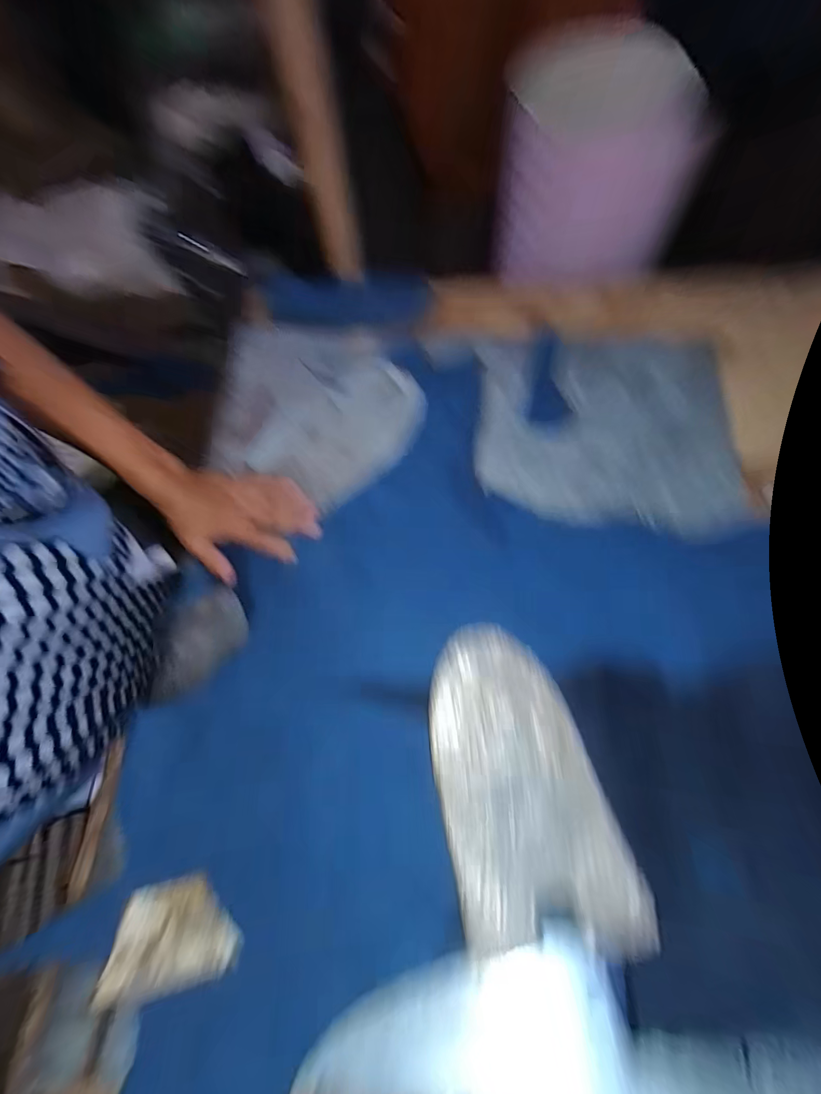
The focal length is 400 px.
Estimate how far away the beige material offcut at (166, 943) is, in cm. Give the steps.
Edge pixels: (96, 984), (241, 939)
Physical size ≈ 12.8 cm
Apparent size = √((241 - 96)² + (984 - 939)²) = 152 px
Distance = focal length × physical size / apparent size = 400 × 12.8 / 152 = 33.7 cm
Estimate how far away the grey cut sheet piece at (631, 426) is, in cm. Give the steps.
Edge pixels: (474, 443), (734, 443)
Physical size ≈ 31.0 cm
Apparent size = 734 - 474 = 260 px
Distance = focal length × physical size / apparent size = 400 × 31.0 / 260 = 47.7 cm
